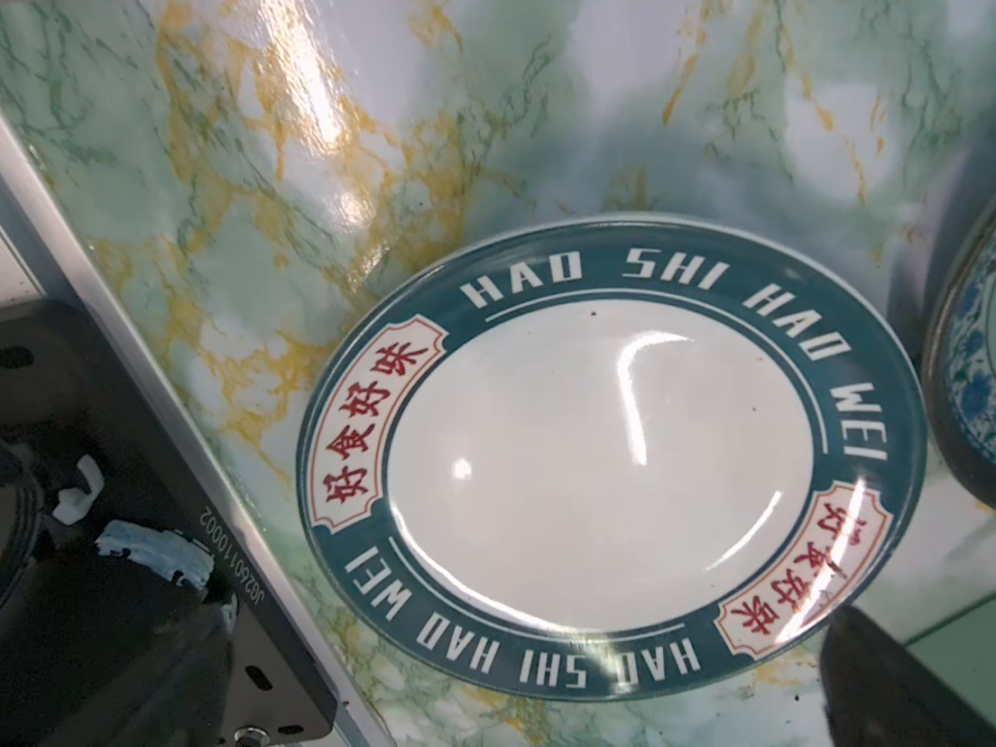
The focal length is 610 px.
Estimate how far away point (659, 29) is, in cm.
13.9
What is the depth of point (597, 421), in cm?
19.1
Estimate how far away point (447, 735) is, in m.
0.28
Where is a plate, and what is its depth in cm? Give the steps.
Location: (614, 432)
Opposite edges: (302, 512), (921, 404)
Size in pixels = sqrt((921 - 302)**2 + (512 - 404)**2) = 628 px
Actual size ~ 18.1 cm
Distance from the camera = focal length * actual size / size in pixels = 610 * 18.1 / 628 = 17.6 cm
